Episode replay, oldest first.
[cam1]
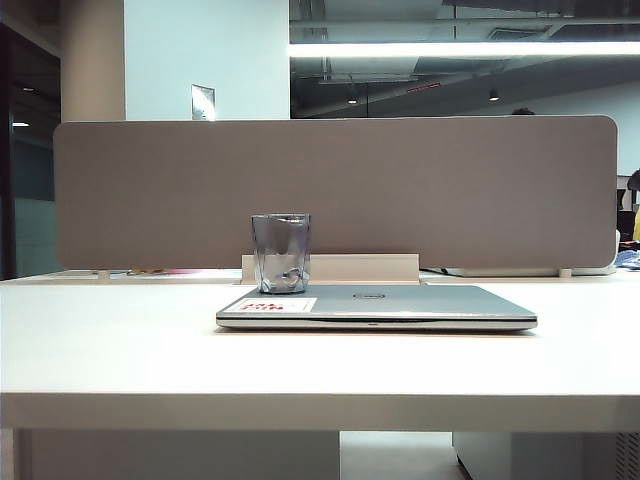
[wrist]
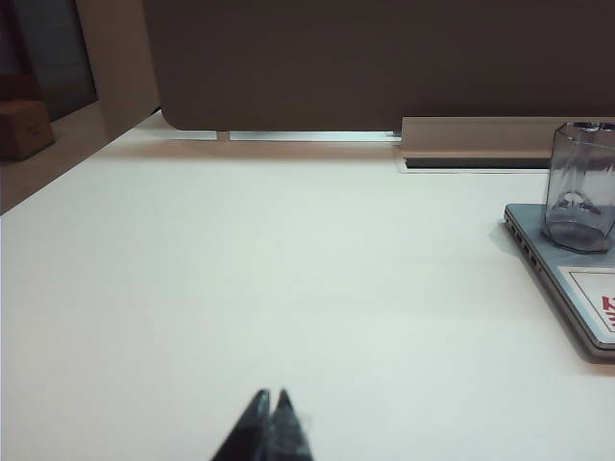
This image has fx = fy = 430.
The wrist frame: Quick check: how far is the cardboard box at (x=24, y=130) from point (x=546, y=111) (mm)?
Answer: Roughly 2872 mm in a straight line.
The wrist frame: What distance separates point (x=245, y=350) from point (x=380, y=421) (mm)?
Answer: Best guess: 113 mm.
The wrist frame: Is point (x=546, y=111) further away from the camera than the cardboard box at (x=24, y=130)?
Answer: no
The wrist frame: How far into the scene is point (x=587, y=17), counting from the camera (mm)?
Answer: Maybe 646 mm.
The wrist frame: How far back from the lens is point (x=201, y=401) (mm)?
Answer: Approximately 290 mm.
